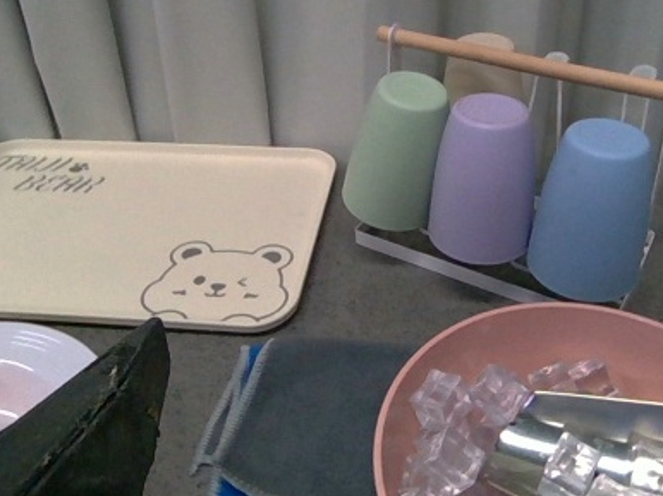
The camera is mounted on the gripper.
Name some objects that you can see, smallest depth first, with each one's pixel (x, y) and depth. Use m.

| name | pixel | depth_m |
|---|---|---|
| clear ice cube | [442, 400] | 0.349 |
| clear ice cube | [498, 393] | 0.354 |
| clear ice cube | [591, 376] | 0.371 |
| plastic cup | [591, 220] | 0.430 |
| plastic cup | [481, 213] | 0.473 |
| plastic cup | [390, 167] | 0.502 |
| plastic cup | [462, 78] | 0.572 |

